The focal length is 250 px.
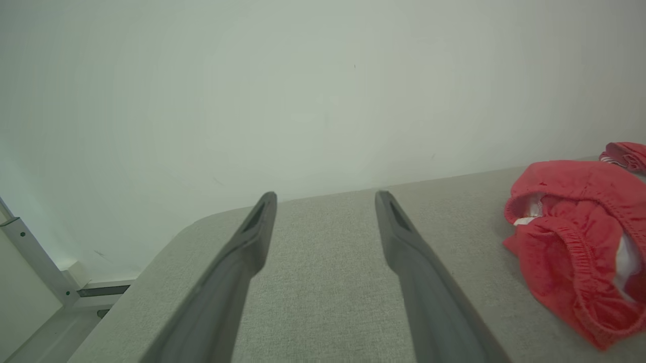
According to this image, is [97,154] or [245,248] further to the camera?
[97,154]

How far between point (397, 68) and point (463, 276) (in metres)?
0.49

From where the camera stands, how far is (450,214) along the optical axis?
1.195 ft

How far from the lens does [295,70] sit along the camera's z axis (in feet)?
1.86

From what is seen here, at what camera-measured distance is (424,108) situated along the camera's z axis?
0.60 m

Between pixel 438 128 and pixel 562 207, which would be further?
pixel 438 128

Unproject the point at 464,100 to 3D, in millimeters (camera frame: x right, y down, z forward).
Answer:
(346, -229, 595)

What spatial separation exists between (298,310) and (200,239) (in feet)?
0.90

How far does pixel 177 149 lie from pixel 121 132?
0.490 feet

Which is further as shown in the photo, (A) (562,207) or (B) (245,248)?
(A) (562,207)

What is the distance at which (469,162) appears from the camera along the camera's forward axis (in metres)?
0.66

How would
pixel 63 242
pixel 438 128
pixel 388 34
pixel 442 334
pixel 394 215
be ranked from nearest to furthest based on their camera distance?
pixel 442 334
pixel 394 215
pixel 388 34
pixel 438 128
pixel 63 242

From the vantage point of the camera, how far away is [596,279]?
18.8 centimetres

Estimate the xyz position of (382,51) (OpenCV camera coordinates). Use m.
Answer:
(0.134, -0.324, 0.552)

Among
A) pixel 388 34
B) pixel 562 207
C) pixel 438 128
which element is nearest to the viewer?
pixel 562 207

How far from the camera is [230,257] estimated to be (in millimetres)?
75

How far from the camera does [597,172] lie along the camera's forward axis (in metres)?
0.25

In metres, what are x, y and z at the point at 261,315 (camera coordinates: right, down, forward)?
(-0.067, 0.134, 0.266)

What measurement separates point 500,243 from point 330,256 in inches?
8.30

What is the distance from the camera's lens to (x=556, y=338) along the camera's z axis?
7.75 inches

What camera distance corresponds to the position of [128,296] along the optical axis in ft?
1.13

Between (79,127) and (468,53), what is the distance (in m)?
0.99

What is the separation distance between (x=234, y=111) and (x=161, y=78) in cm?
18.3
